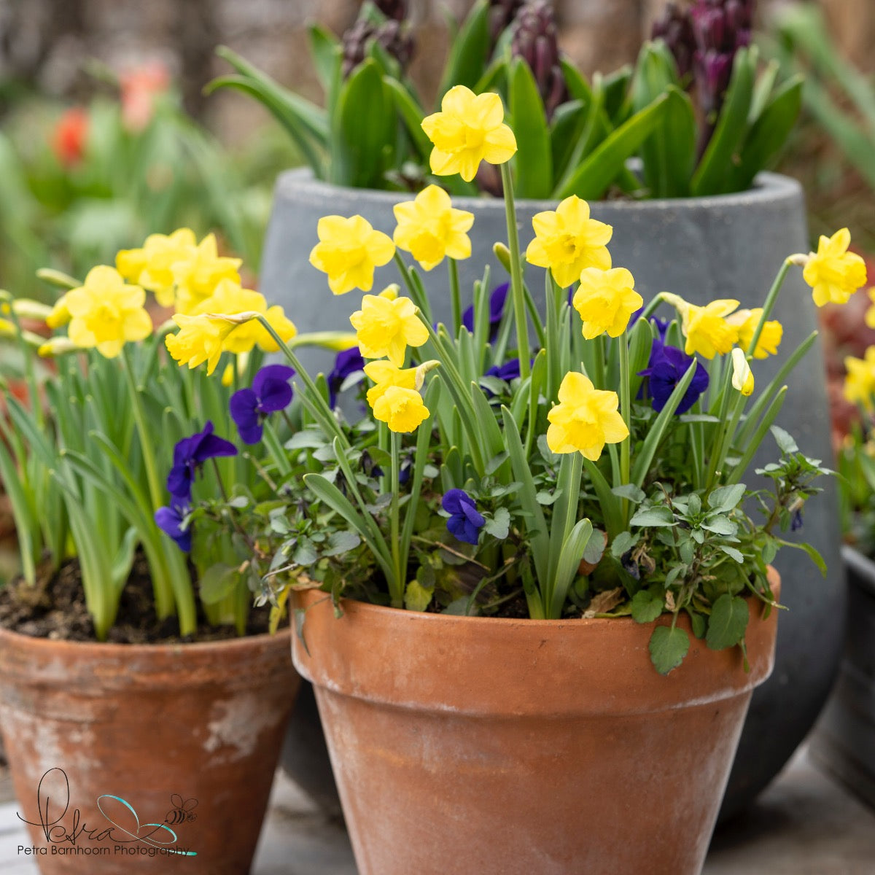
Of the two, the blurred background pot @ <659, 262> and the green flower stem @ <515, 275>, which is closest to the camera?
the green flower stem
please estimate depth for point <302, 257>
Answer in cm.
125.1cm
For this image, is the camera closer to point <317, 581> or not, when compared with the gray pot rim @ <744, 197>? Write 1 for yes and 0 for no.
1
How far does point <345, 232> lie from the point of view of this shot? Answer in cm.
96.3cm
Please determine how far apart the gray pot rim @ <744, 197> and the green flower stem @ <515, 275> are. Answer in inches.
11.6in
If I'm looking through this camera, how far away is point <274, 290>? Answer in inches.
50.6in
